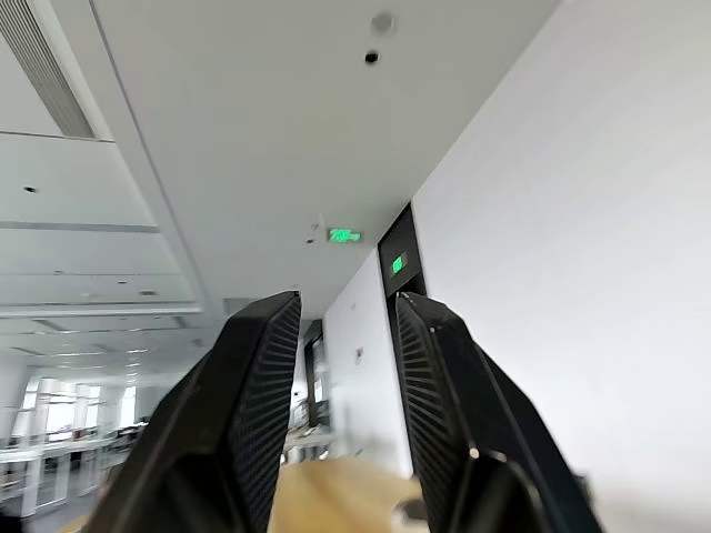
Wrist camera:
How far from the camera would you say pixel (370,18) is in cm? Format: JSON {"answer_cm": 99.5}
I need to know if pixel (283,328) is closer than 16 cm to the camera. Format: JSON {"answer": true}
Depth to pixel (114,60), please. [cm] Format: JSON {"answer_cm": 103.1}
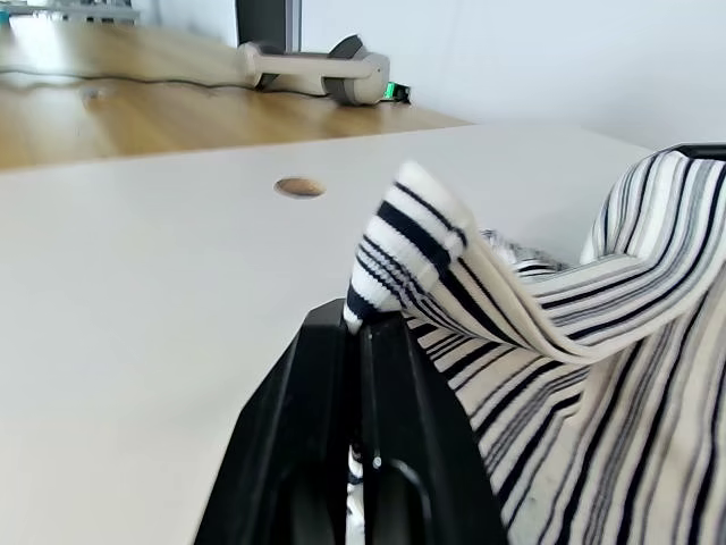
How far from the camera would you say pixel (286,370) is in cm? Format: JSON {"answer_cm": 6.4}
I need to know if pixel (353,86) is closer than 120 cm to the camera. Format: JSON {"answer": true}
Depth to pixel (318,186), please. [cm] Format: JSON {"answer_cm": 32.3}
